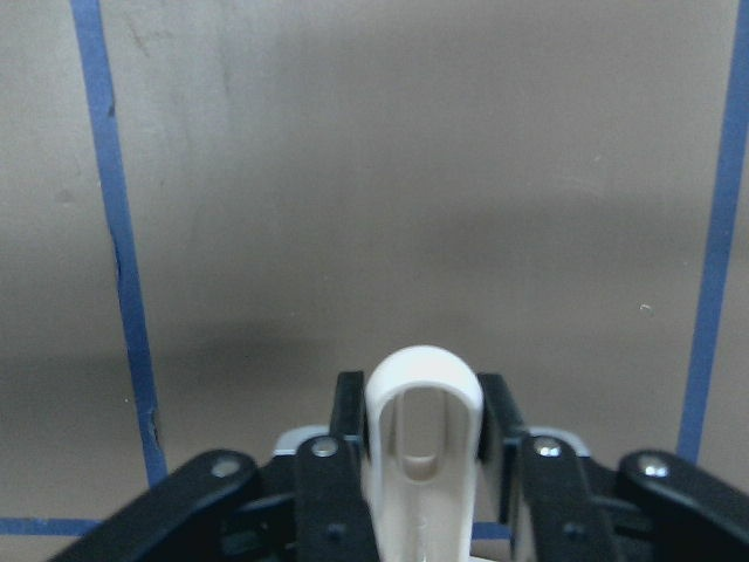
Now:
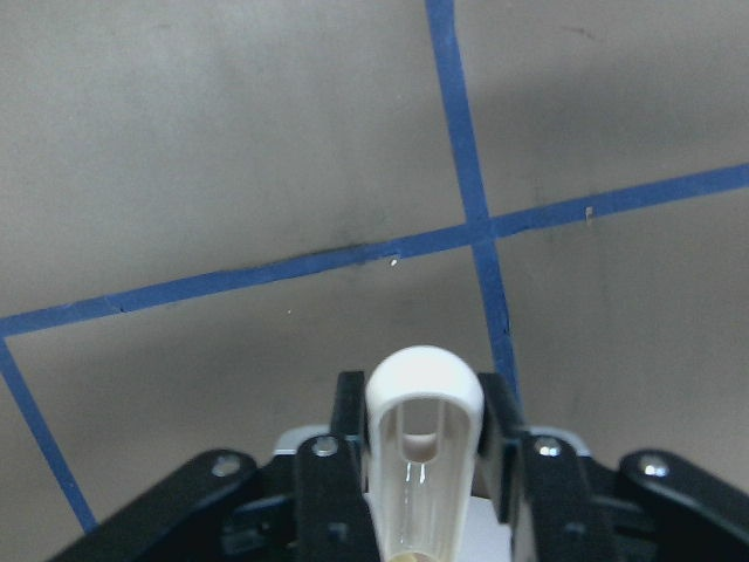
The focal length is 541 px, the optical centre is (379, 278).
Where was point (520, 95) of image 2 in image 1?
out of view
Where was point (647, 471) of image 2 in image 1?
on the gripper
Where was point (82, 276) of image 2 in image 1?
out of view
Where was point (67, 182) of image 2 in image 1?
out of view
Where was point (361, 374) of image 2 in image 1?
on the gripper
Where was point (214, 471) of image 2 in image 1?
on the gripper
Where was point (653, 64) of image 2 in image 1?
out of view
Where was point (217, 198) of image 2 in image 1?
out of view
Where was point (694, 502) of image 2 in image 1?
on the gripper
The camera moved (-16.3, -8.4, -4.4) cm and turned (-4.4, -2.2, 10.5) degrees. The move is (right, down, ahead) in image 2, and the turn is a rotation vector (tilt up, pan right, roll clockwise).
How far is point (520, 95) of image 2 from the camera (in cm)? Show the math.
Match in image 1: out of view, so can't triangulate
Estimated depth ≈ 21.4 cm
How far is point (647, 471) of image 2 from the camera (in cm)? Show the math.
Match in image 1: it moves with the camera, so can't triangulate
Estimated depth ≈ 10.0 cm
